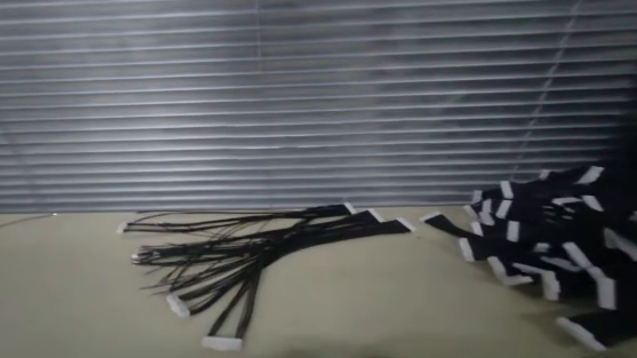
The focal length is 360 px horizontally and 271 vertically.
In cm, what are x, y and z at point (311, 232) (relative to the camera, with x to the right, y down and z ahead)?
(-1.1, 8.9, 46.6)

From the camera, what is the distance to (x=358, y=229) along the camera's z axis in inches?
18.79

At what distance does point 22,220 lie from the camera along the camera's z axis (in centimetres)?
45.5

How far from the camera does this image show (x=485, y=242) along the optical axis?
1.401ft

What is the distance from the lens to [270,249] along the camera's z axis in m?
0.423

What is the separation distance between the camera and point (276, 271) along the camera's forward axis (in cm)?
38.3

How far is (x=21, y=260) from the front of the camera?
14.36 inches

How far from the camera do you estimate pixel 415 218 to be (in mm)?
514

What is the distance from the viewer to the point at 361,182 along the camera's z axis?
0.580 metres

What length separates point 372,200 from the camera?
0.552 m
